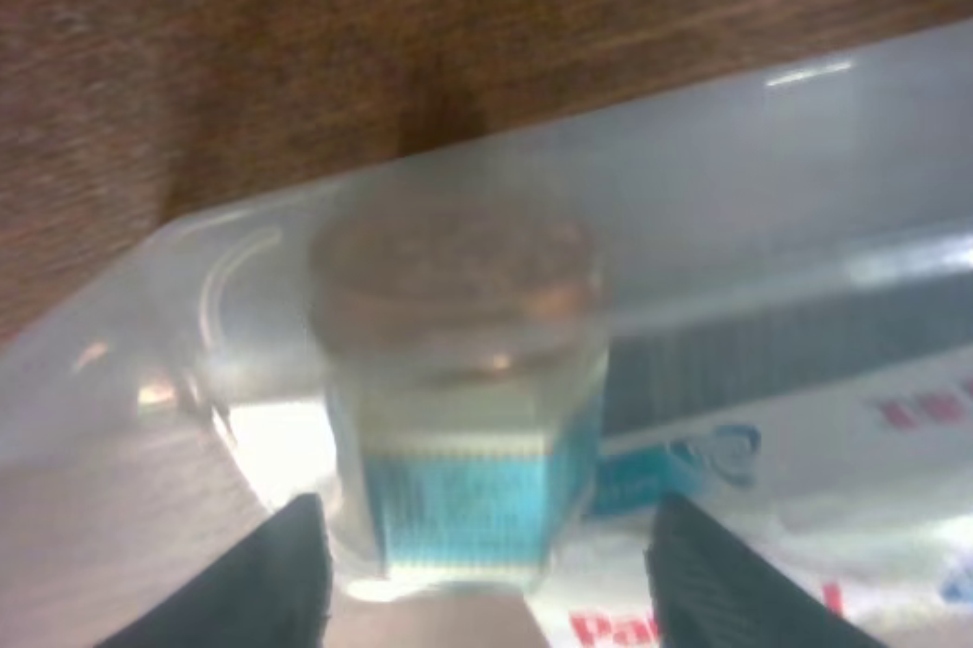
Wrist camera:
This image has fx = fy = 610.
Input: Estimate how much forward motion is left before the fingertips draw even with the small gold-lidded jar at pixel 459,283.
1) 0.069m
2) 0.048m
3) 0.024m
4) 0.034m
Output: 4)
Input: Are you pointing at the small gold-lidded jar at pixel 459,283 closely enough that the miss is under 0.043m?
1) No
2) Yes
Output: 2)
